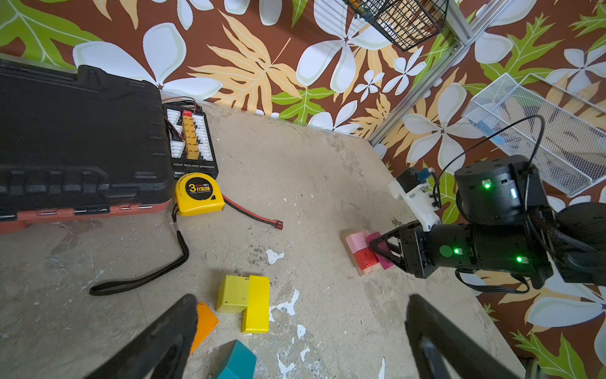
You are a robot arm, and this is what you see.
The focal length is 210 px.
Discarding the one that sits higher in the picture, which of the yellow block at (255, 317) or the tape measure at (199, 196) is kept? The yellow block.
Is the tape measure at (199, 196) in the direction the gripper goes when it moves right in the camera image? No.
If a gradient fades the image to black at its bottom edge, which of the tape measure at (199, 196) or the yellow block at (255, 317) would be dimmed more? The yellow block.
